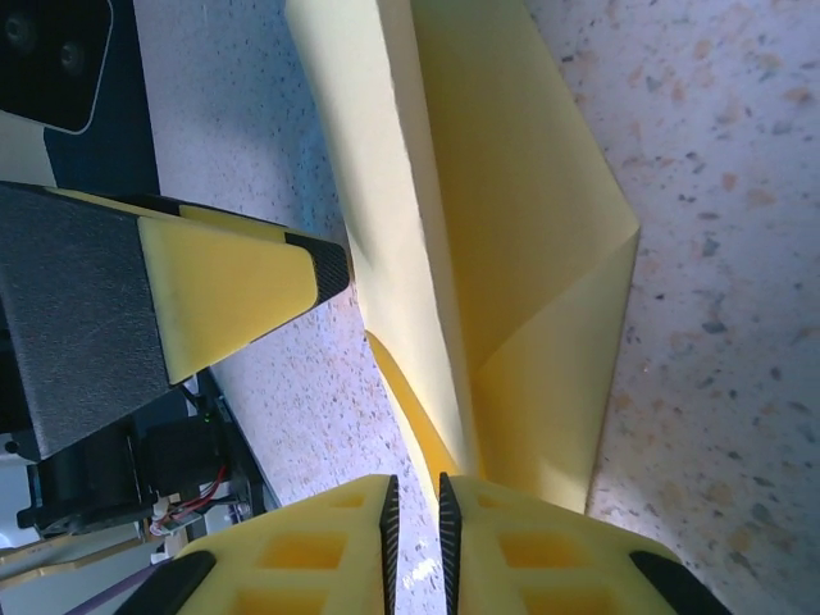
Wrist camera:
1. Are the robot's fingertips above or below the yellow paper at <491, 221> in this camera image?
Below
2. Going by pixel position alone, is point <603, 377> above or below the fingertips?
Above
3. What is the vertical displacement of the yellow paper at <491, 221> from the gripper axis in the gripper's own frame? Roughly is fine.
Up: 42 millimeters
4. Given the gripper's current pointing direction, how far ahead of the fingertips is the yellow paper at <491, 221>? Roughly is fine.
Approx. 37 millimeters
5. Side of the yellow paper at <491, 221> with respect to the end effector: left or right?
Right
